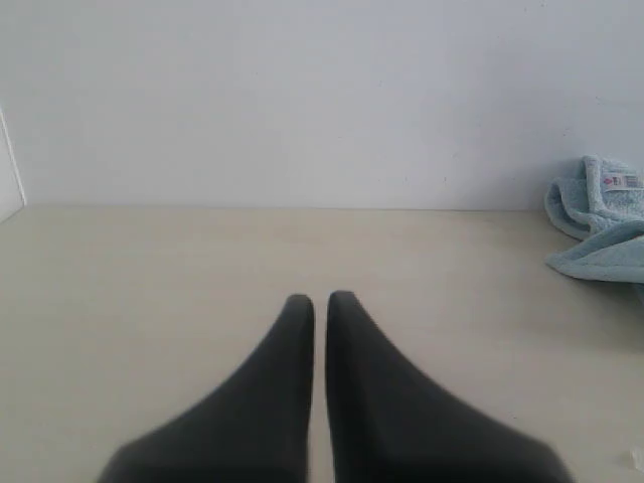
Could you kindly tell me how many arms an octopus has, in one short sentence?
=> An octopus has eight arms.
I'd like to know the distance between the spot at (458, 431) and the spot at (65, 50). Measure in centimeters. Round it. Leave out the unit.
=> 63
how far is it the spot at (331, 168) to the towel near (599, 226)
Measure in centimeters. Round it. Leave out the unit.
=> 30
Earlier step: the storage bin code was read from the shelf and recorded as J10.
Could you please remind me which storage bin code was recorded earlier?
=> The recorded storage bin code was J10.
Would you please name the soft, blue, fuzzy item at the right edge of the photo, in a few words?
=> A light blue towel
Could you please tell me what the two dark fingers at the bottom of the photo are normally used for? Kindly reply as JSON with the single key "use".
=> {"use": "gripping and holding objects"}
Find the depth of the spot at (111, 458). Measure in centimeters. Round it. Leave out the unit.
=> 31
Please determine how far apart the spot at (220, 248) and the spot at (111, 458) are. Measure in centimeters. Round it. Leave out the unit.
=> 28
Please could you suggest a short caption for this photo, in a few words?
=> Gripper over a mostly clear surface
